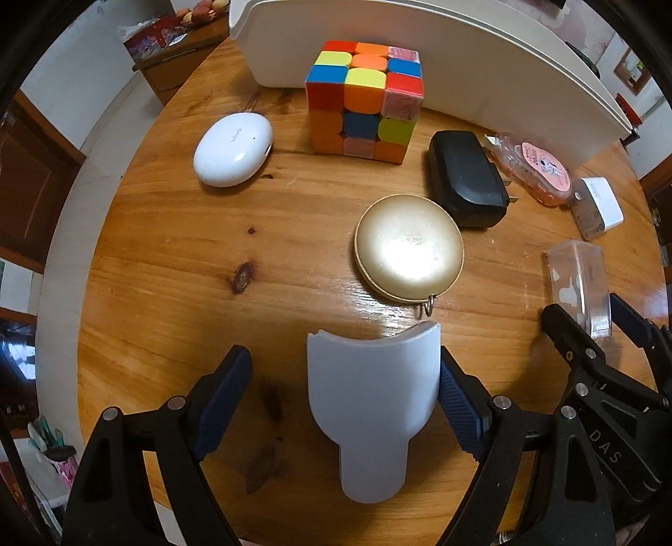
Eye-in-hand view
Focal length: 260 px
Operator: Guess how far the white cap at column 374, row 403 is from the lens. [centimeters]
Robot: Looks like 9.1cm.
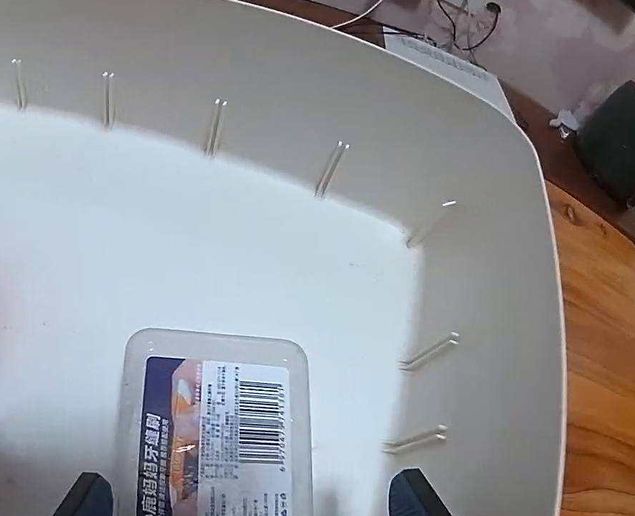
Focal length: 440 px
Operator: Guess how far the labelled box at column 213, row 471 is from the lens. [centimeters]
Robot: Looks like 11.0cm.
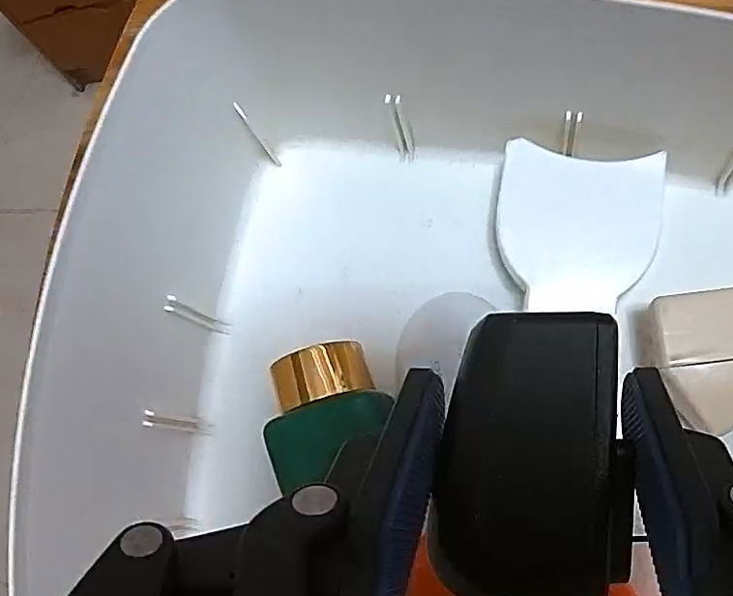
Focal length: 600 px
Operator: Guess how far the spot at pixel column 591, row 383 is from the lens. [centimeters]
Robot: Looks like 10.0cm.
